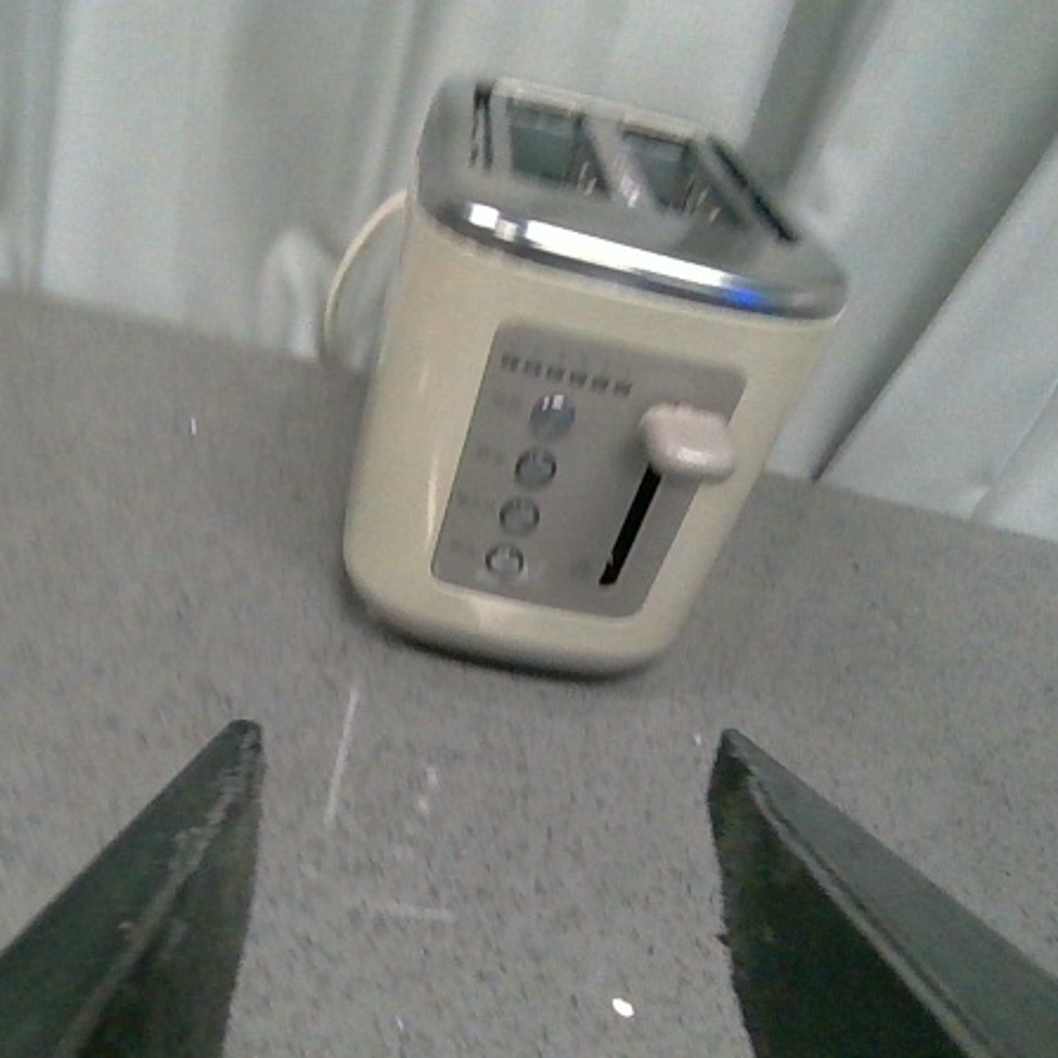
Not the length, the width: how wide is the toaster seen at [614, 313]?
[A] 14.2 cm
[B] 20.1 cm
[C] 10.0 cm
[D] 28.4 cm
[A]
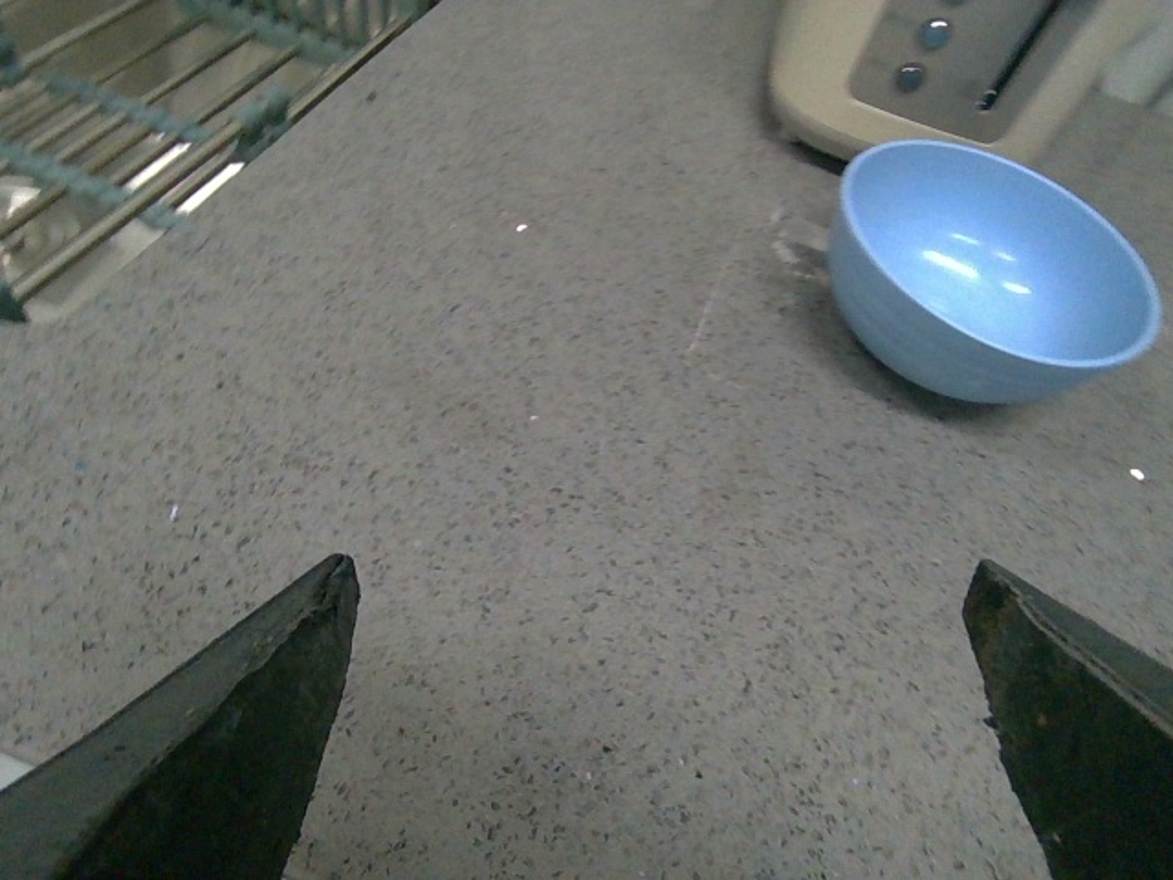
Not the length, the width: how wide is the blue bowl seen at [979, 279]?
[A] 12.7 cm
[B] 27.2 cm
[A]
